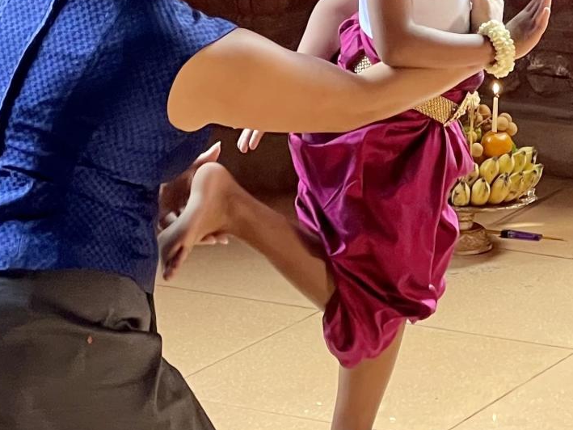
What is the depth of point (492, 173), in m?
5.020
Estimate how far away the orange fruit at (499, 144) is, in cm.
512.1
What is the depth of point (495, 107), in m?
5.176
